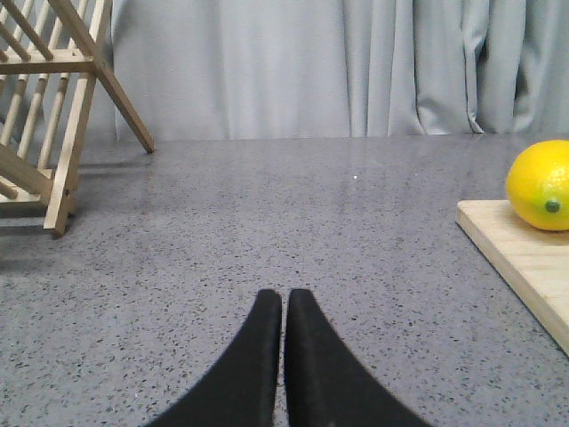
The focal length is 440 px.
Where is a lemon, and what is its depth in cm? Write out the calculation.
Location: (540, 184)
Edge pixels: (537, 143), (537, 228)
Size in the image = 228 - 143 = 85 px
Physical size ≈ 6.4 cm
Depth = focal length × physical size / size in the image = 440 × 6.4 / 85 = 33.1 cm
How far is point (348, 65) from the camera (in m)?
0.669
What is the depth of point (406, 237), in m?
0.366
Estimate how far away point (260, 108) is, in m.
0.690
